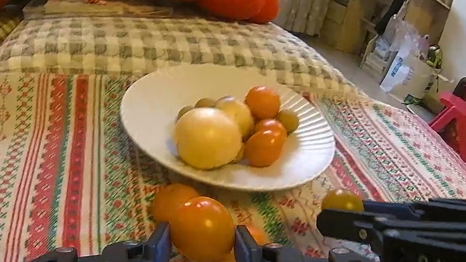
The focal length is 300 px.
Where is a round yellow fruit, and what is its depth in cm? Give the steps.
Position in the image: (207, 136)
Endpoints: (174, 138), (241, 138)
Size in pixels = 241 − 174 = 67 px
Actual size ≈ 5.4 cm
Depth = focal length × actual size ÷ size in pixels = 300 × 5.4 ÷ 67 = 24.2 cm
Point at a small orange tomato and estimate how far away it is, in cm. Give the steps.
Position in the image: (264, 147)
Endpoints: (258, 167), (267, 130)
Size in pixels = √((267 − 258)² + (167 − 130)²) = 38 px
Actual size ≈ 3.4 cm
Depth = focal length × actual size ÷ size in pixels = 300 × 3.4 ÷ 38 = 26.8 cm
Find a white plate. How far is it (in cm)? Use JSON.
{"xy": [153, 101], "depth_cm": 31.3}
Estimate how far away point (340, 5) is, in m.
2.006
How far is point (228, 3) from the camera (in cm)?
45.5
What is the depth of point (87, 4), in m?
0.443
